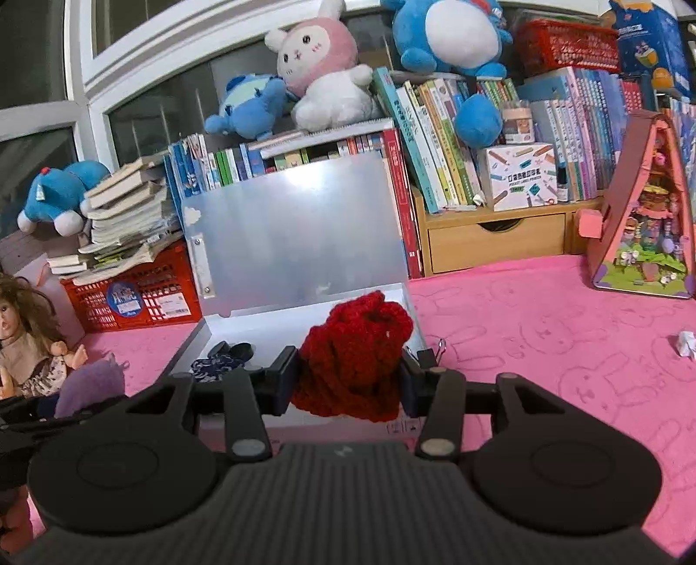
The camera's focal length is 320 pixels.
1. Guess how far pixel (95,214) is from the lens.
46.1 centimetres
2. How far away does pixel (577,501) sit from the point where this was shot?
3.3 centimetres
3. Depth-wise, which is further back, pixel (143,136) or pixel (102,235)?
pixel (143,136)
